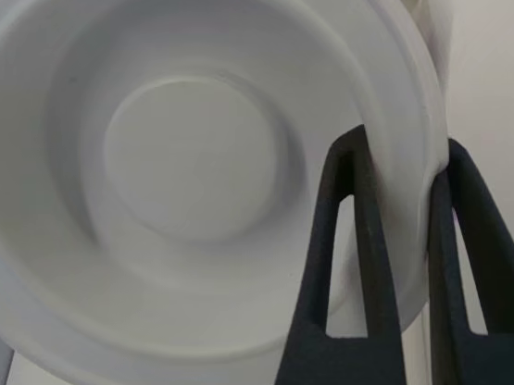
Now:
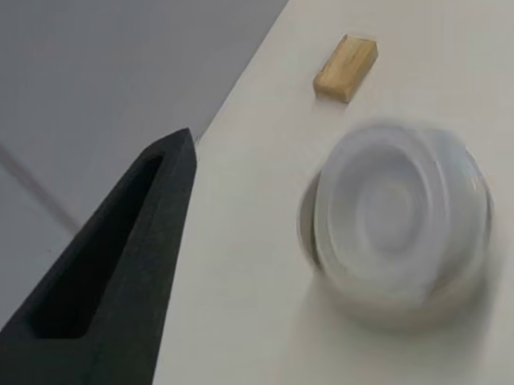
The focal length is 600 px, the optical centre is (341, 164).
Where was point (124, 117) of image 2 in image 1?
out of view
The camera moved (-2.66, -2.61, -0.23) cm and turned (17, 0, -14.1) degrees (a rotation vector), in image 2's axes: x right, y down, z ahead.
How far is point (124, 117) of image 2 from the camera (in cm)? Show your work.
In image 1: out of view, so can't triangulate
Estimated depth ≈ 41.4 cm
